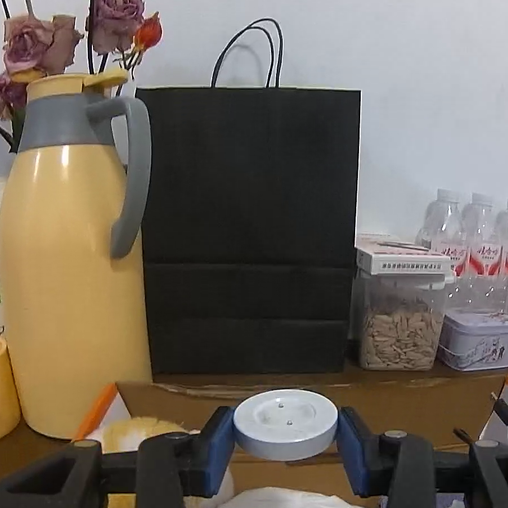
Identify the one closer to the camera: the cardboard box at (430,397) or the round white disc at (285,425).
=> the round white disc
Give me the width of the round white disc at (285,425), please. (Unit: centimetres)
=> 3.3cm
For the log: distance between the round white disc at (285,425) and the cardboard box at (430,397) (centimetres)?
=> 22.6cm
